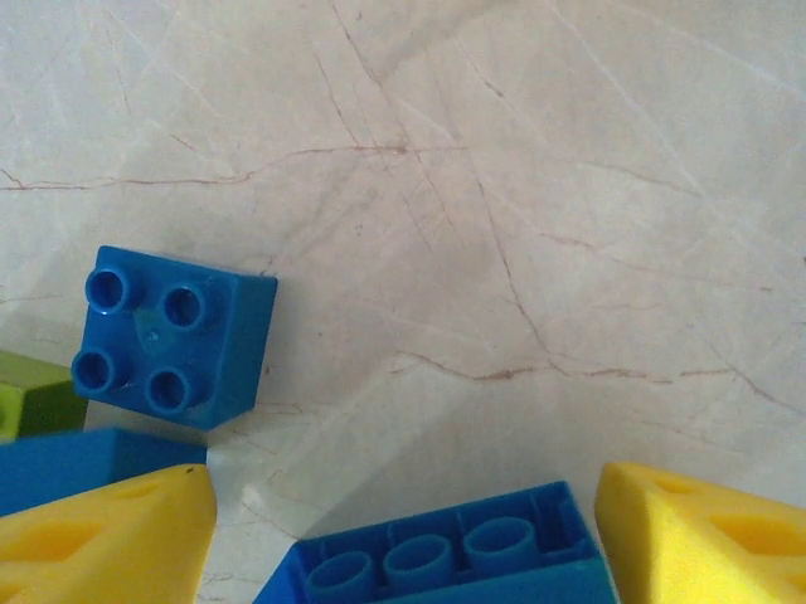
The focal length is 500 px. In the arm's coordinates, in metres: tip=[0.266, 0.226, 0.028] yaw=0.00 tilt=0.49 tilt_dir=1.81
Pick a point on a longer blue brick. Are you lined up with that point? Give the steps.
Longer blue brick: at (441, 559)
Where the gripper would land: (414, 462)
Error right in the picture ≈ 0.007 m
Error up in the picture ≈ -0.007 m
Picture right, in the arm's axes = (cos(yaw), sin(yaw)) = (cos(0.00), sin(0.00)) = (1.000, 0.000)
Picture up, in the arm's axes = (-sin(yaw), cos(yaw)) = (0.000, 1.000)
Move = error right × picture right + error up × picture up = 0.007 × (1.000, 0.000) + (-0.007) × (0.000, 1.000) = (0.007, -0.007) m
Goal = tip + move = (0.266, 0.226) + (0.007, -0.007) = (0.273, 0.219) m
Length of the move = √(0.007² + (-0.007)²) = 0.010 m
Lined up (within 0.02 m)? 0.010 < 0.02, so yes
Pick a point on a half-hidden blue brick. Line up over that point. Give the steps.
Half-hidden blue brick: at (88, 451)
Where the gripper would land: (414, 462)
Error right in the picture ≈ -0.059 m
Error up in the picture ≈ 0.008 m
Picture right, in the arm's axes = (cos(yaw), sin(yaw)) = (cos(0.00), sin(0.00)) = (1.000, 0.000)
Picture up, in the arm's axes = (-sin(yaw), cos(yaw)) = (0.000, 1.000)
Move = error right × picture right + error up × picture up = -0.059 × (1.000, 0.000) + 0.008 × (0.000, 1.000) = (-0.059, 0.008) m
Goal = tip + move = (0.266, 0.226) + (-0.059, 0.008) = (0.207, 0.234) m
Length of the move = √((-0.059)² + 0.008²) = 0.060 m
Lined up to begin with (within 0.02 m)? 0.060 ≥ 0.02, so no
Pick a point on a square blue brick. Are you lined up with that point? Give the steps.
Square blue brick: at (175, 337)
Where the gripper would land: (414, 462)
Error right in the picture ≈ -0.044 m
Error up in the picture ≈ 0.029 m
Picture right, in the arm's axes = (cos(yaw), sin(yaw)) = (cos(0.00), sin(0.00)) = (1.000, 0.000)
Picture up, in the arm's axes = (-sin(yaw), cos(yaw)) = (0.000, 1.000)
Move = error right × picture right + error up × picture up = -0.044 × (1.000, 0.000) + 0.029 × (0.000, 1.000) = (-0.044, 0.029) m
Goal = tip + move = (0.266, 0.226) + (-0.044, 0.029) = (0.222, 0.255) m
Length of the move = √((-0.044)² + 0.029²) = 0.053 m
Lined up (within 0.02 m)? 0.053 ≥ 0.02, so no
